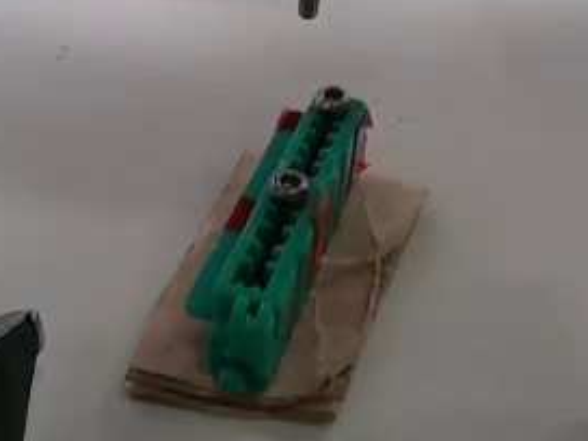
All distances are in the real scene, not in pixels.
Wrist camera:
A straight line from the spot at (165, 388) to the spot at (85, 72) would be 8 centimetres long.
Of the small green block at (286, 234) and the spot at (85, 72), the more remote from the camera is the spot at (85, 72).
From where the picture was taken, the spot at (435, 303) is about 12 centimetres away.
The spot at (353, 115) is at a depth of 13 centimetres.
